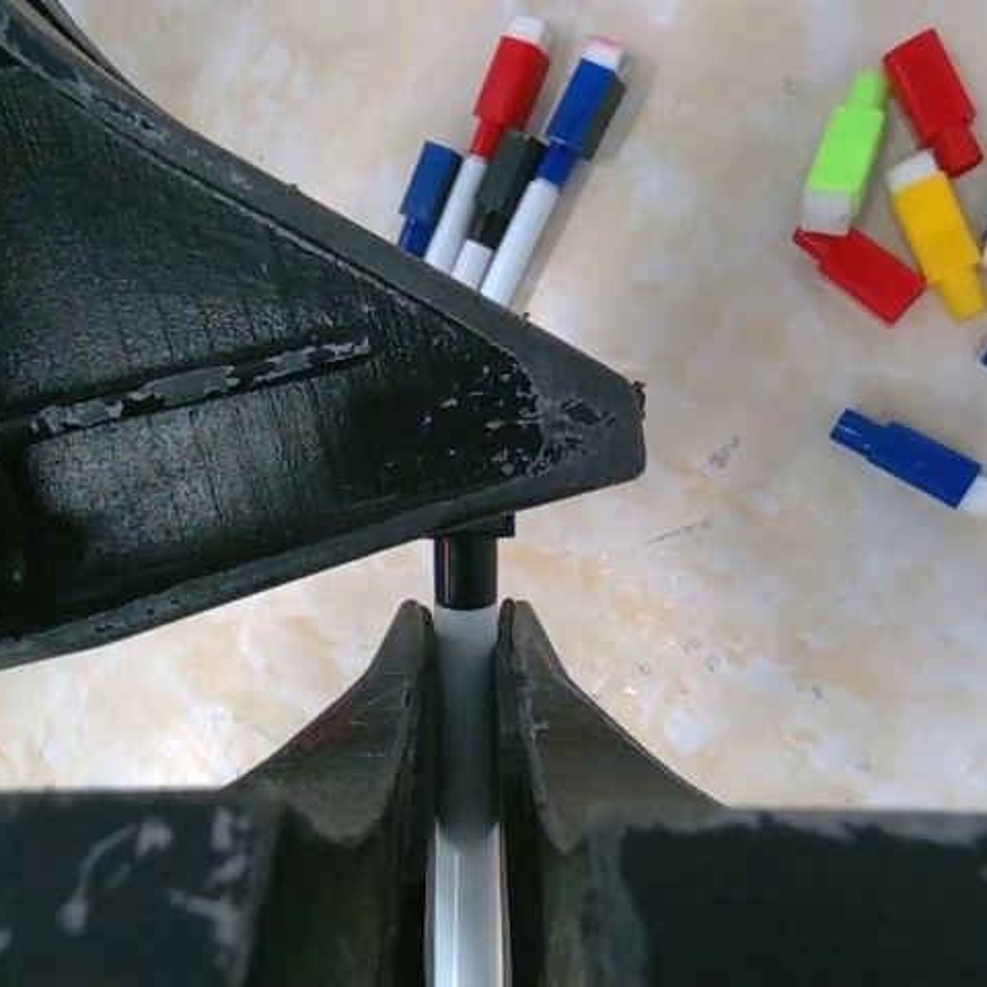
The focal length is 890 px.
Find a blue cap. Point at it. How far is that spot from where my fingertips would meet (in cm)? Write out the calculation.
Where the fingertips would meet: at (476, 622), depth ≈ 14.9 cm
Blue cap: at (895, 447), depth ≈ 21.4 cm
Ahead = object depth - fingertip depth = 21.4 - 14.9 = 6.5 cm
Right of the fingertips ≈ 10.0 cm
Down from the fingertips ≈ -3.3 cm
Distance = sqrt(ahead^2 + right^2 + down^2) = sqrt(6.5^2 + 10.0^2 + (-3.3)^2) = 12.4 cm
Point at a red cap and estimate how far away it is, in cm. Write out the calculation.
Position in the image: (866, 272)
Opposite edges: (815, 233), (910, 304)
Span in pixels = sqrt((910 - 815)^2 + (304 - 233)^2) = 119 px
Real span ≈ 2.9 cm
Depth = focal length * real span / span in pixels = 890 * 2.9 / 119 = 21.7 cm
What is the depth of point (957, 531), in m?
0.221
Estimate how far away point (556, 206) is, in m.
0.261
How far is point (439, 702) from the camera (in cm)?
9.8
